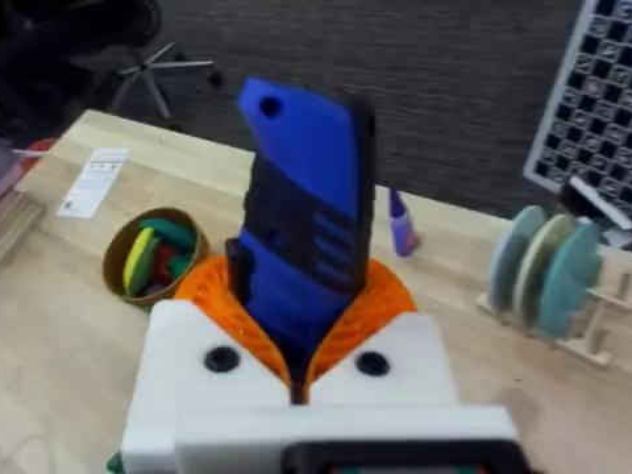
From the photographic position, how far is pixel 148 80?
7.265ft

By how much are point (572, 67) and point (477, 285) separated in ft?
3.811

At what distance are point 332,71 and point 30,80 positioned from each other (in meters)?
1.384

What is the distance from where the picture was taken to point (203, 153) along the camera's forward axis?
82.5 centimetres

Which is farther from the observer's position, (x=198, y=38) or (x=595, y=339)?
(x=198, y=38)

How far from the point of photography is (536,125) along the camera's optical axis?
185.2 centimetres

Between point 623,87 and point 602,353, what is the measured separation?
116.8cm

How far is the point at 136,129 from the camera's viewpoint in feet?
3.022

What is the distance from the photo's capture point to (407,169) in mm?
1869

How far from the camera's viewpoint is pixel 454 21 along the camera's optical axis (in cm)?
231.7

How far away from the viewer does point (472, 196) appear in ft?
5.688

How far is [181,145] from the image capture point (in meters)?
0.854

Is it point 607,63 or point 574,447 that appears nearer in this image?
point 574,447

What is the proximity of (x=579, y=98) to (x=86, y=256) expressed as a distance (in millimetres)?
1420

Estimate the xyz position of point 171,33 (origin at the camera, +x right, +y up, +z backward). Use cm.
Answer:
(-89.2, 125.9, -290.8)

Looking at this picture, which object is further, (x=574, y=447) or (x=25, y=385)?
(x=25, y=385)

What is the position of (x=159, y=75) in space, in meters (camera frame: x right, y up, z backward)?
(-0.846, 0.875, -2.550)

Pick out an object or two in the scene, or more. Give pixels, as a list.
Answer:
- screwdriver [307,199]
